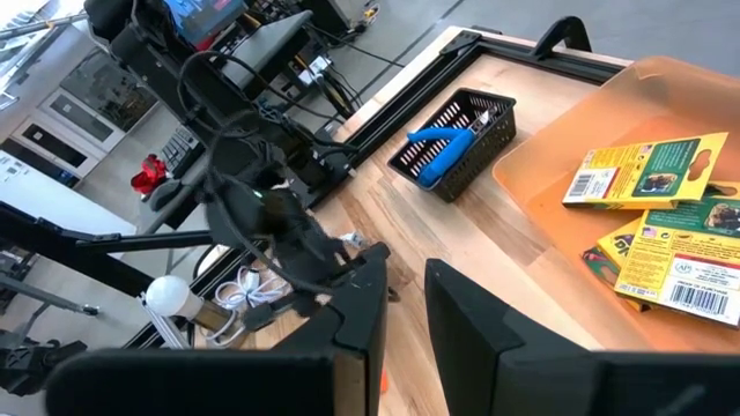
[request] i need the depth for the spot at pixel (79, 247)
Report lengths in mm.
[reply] 584 mm
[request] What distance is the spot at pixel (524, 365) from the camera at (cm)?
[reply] 5.1 cm
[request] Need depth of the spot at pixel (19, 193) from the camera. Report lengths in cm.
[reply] 318.5 cm
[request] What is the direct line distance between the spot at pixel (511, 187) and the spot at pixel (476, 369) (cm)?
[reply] 36.9 cm
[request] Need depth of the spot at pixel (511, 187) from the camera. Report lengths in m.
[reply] 0.406 m
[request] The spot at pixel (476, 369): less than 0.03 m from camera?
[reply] nope
